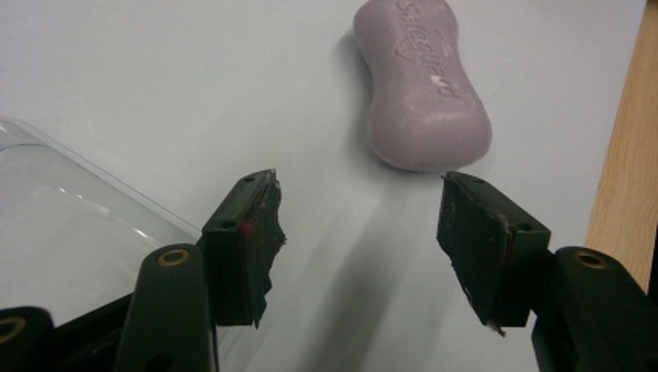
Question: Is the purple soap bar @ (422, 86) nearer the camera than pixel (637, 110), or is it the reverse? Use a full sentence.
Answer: From the camera's viewpoint, the closer of the purple soap bar @ (422, 86) and pixel (637, 110) is the purple soap bar @ (422, 86).

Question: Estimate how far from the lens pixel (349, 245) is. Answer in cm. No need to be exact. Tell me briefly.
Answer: Looking through the camera, pixel (349, 245) is about 13 cm away.

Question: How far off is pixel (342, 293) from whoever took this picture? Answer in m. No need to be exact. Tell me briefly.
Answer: The depth of pixel (342, 293) is 0.13 m.

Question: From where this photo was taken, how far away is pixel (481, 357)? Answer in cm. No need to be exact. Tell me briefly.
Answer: Looking through the camera, pixel (481, 357) is about 12 cm away.

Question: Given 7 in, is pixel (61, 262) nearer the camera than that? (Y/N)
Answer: Y

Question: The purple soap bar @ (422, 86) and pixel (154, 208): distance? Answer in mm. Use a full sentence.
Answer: A string stretched from the purple soap bar @ (422, 86) to pixel (154, 208) would measure 117 mm.

